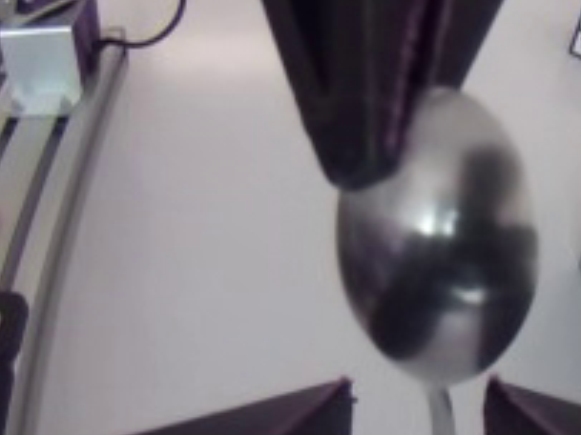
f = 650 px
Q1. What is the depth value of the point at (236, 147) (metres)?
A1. Around 0.475 m

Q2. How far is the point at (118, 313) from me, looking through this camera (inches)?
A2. Around 14.7 in

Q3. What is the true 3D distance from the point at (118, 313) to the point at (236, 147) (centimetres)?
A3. Around 15.9 cm

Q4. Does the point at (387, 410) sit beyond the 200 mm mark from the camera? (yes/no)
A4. Yes

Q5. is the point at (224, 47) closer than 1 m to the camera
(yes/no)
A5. Yes

